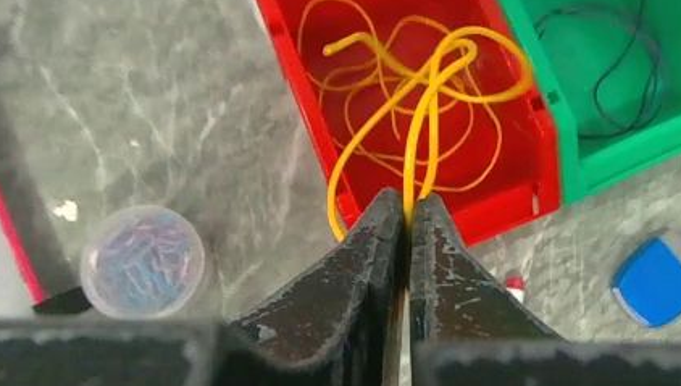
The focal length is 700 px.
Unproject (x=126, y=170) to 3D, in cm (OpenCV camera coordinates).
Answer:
(-12.5, -1.5, 43.7)

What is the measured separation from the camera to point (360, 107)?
431mm

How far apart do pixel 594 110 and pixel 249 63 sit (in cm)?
22.3

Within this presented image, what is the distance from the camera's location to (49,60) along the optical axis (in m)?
0.45

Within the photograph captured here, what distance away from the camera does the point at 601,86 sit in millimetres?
436

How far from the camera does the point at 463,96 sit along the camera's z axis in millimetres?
406

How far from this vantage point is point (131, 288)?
0.38 meters

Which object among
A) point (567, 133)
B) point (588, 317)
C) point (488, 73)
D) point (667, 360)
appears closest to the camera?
point (667, 360)

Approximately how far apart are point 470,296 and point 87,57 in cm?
40.7

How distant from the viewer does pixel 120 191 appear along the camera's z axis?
1.428 ft

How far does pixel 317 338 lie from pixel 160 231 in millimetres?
318

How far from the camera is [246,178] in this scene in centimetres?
43.5

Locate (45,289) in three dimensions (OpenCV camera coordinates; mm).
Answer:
(-164, 53, 429)

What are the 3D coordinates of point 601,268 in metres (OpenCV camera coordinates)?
(0.164, 0.048, 0.425)

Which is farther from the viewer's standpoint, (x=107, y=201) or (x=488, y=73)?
(x=107, y=201)

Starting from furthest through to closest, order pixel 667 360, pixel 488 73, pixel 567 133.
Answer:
pixel 488 73 > pixel 567 133 > pixel 667 360

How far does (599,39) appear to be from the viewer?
0.44m

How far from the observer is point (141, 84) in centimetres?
44.3

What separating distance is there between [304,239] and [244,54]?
0.401 feet

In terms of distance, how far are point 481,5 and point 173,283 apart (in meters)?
0.22

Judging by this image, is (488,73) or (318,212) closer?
(488,73)

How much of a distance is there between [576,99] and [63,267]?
0.33 meters

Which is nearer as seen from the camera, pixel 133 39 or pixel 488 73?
pixel 488 73
